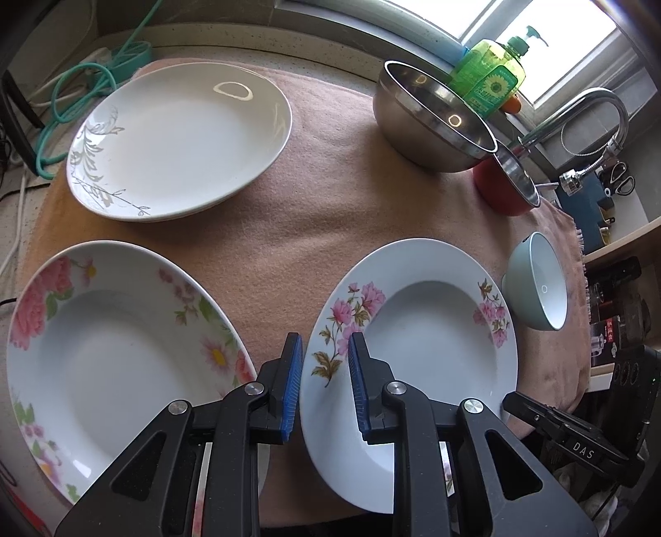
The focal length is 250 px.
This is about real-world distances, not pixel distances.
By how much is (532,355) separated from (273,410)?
1.092 feet

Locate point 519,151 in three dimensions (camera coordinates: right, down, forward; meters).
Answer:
(0.324, -0.206, 0.297)

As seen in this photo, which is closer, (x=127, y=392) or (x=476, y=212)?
(x=127, y=392)

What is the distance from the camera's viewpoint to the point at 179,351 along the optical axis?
115 millimetres

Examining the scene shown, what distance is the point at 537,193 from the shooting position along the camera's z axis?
0.251 meters

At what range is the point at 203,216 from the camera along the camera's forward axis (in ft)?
0.495

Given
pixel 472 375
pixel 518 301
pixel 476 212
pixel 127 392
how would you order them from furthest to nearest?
pixel 476 212 → pixel 518 301 → pixel 472 375 → pixel 127 392

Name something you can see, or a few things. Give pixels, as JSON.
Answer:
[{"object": "large flowered plate", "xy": [111, 351]}, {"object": "tap", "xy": [566, 110]}, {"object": "soap bottle", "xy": [489, 78]}]

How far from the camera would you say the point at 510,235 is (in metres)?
0.277

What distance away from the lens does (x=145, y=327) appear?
11.2 cm

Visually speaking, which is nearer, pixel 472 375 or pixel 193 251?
pixel 193 251

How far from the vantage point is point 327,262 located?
0.564 ft

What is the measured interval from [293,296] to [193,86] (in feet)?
0.704

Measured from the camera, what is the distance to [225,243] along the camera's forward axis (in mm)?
152

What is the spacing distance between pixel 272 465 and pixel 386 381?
0.102m

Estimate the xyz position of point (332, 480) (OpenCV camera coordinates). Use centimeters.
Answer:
(0.3, 10.7, 10.1)

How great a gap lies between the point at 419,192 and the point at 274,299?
17.0 cm

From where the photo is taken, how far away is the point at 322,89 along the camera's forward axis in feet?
0.779
